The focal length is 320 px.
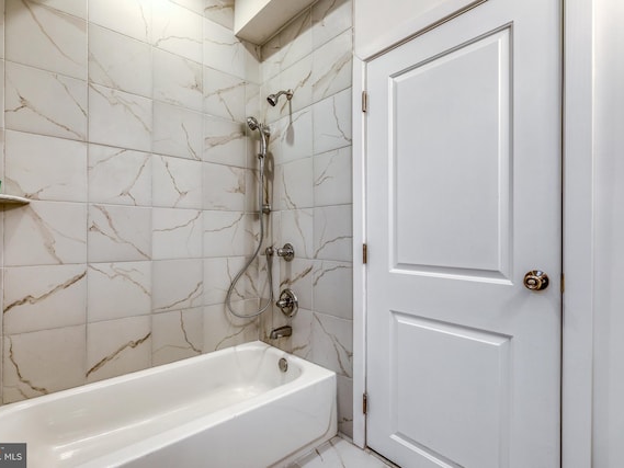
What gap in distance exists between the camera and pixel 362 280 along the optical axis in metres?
1.47

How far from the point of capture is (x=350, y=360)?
5.05 ft

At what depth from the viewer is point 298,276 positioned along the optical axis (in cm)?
181

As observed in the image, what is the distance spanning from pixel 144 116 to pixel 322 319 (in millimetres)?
1399

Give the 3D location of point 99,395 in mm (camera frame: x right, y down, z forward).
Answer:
(-973, 737, 1418)

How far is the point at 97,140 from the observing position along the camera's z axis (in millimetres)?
1465

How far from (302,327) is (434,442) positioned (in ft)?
2.66

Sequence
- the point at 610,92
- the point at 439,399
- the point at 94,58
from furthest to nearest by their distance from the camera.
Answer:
the point at 94,58, the point at 439,399, the point at 610,92

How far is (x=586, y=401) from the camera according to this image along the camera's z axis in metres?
0.89

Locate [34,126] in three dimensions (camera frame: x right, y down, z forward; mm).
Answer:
(-1189, -460, 1320)

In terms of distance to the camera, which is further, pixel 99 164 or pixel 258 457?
pixel 99 164

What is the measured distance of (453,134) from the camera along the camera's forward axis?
1170 millimetres

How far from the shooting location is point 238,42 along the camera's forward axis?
6.53 ft

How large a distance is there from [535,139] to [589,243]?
0.34 meters

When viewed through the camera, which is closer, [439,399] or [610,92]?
[610,92]

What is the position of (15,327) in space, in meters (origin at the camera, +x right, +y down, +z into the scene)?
(-1.24, 0.39, 1.29)

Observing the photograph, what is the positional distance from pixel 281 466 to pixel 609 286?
4.45 feet

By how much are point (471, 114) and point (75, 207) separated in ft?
5.53

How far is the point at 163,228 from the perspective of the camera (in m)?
1.67

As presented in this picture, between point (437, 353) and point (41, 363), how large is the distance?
1.66m

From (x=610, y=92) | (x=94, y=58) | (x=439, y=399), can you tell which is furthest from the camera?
(x=94, y=58)

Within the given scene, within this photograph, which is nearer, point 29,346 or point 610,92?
point 610,92

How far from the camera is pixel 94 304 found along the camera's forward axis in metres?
1.47
